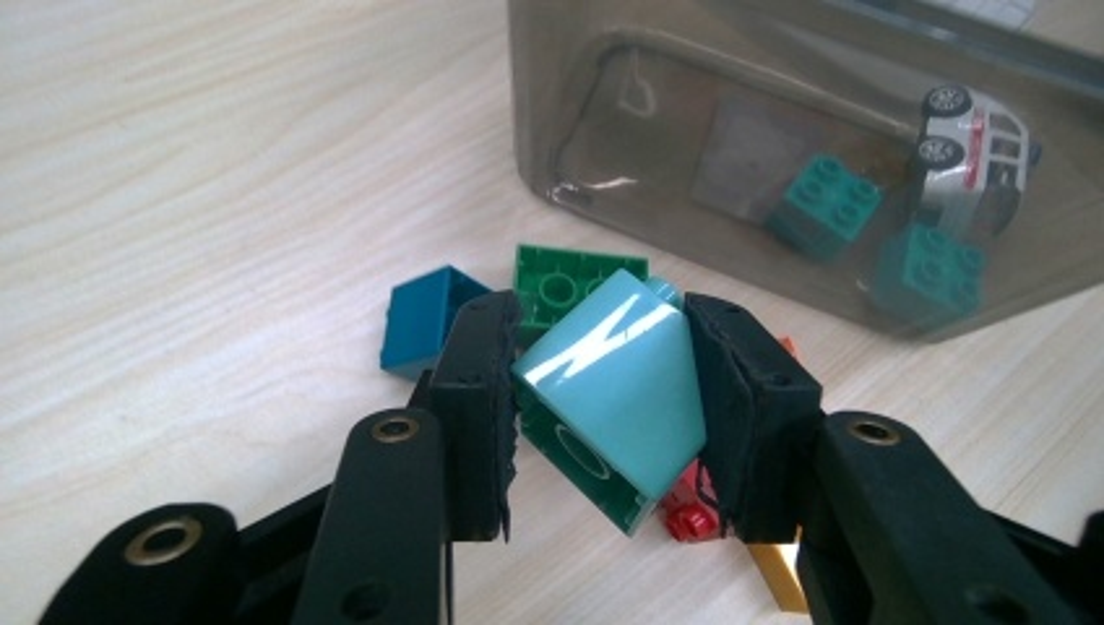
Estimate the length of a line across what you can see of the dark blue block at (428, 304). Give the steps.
Real size ~ 4.2 cm
Endpoints: (381, 368), (456, 268)
Size in pixels = sqrt((456 - 381)**2 + (368 - 268)**2) = 125 px
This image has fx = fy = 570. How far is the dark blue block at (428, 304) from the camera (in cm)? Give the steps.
Depth = focal length * real size / size in pixels = 570 * 4.2 / 125 = 19.2 cm
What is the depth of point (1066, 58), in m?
0.112
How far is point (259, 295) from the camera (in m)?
0.211
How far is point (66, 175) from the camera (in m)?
0.225
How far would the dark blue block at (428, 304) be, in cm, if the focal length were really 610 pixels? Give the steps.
Depth = focal length * real size / size in pixels = 610 * 4.2 / 125 = 20.5 cm
